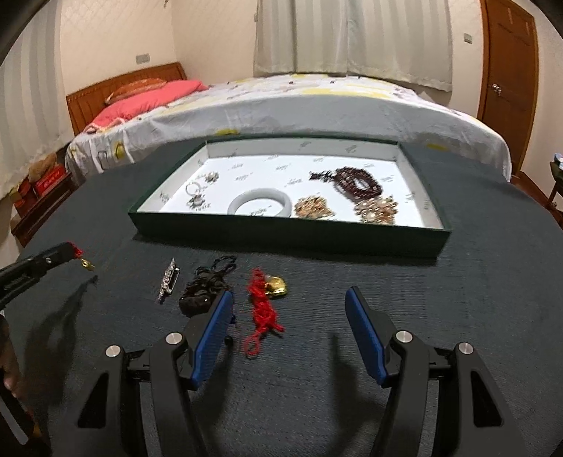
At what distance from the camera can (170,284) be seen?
0.583 feet

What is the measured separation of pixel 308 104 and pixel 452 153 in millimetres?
394

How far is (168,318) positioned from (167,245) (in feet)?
0.29

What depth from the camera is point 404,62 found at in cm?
120.4

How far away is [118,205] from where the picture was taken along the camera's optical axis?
12.07 inches

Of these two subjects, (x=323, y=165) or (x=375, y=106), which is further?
(x=375, y=106)

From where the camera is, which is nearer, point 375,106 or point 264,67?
point 375,106

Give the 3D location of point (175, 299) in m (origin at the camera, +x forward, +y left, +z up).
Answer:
(0.167, 0.090, -0.059)

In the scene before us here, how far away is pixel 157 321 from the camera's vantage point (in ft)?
0.50

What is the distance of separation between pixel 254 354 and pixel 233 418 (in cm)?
4.7

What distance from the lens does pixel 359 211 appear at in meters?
0.23

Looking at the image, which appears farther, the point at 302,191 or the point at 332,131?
the point at 332,131

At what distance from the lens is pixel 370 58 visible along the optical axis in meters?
1.29

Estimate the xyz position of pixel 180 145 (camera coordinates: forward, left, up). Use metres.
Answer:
(0.553, 0.281, 0.233)

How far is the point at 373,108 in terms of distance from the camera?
18.24 inches

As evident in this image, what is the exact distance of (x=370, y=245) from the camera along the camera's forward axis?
17.6cm

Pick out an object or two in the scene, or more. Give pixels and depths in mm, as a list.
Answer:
- tray (286, 236): 189 mm

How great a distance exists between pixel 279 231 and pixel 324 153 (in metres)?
0.21
